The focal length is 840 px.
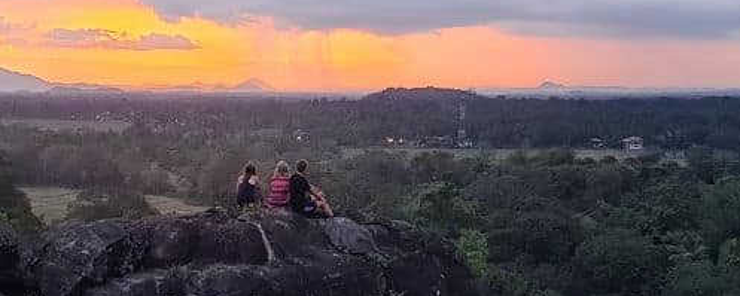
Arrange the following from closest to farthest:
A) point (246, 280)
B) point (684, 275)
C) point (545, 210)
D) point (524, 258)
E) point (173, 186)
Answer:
1. point (246, 280)
2. point (684, 275)
3. point (524, 258)
4. point (545, 210)
5. point (173, 186)

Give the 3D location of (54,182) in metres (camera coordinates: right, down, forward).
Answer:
(-27.82, 3.03, 73.67)

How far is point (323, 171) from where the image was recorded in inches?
2664

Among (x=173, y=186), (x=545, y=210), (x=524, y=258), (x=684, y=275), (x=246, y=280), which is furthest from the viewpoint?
(x=173, y=186)

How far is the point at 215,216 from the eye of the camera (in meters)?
12.0

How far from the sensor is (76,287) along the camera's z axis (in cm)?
1072

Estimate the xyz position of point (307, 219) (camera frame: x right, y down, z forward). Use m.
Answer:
(-0.94, 1.08, 12.64)

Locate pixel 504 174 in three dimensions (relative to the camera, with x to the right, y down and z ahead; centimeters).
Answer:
(1164, 235, 7382)

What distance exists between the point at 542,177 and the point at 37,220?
45.1 m

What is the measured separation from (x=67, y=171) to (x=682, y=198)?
50956 millimetres

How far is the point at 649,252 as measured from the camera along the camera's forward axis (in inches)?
1823

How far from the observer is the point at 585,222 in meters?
56.7

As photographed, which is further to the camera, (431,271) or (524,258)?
(524,258)

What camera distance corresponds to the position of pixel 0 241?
431 inches

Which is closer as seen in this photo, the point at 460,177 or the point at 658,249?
the point at 658,249

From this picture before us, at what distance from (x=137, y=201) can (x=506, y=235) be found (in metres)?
23.5

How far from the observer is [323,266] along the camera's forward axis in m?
11.5

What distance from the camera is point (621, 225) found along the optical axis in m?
57.0

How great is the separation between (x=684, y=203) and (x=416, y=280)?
54418mm

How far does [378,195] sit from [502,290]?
2699cm

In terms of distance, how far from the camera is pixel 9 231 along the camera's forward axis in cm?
1146

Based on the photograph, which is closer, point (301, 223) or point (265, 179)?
point (301, 223)

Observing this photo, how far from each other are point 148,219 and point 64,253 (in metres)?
1.28
